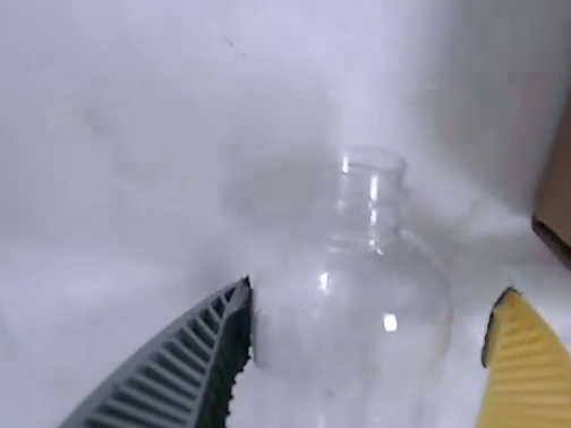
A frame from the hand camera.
Between point (x=432, y=357) and point (x=509, y=341), the greater distance from the camera belongs to point (x=432, y=357).
Along the camera's viewing axis, point (x=175, y=118) is 11.4cm out.
In camera coordinates, point (x=434, y=401) has a depth of 14.4cm.
A string stretched from point (x=327, y=217) to point (x=434, y=401) would measure 6.4cm.
The Euclidean distance from point (x=432, y=357) to point (x=342, y=212) measures 4.8cm.
Relative to the camera, point (x=342, y=212) sits at a depth of 12.2cm.
The distance from point (x=101, y=222) to point (x=175, y=118) is 3.2cm.
Point (x=101, y=222) lies at roughly 12.4cm from the camera.
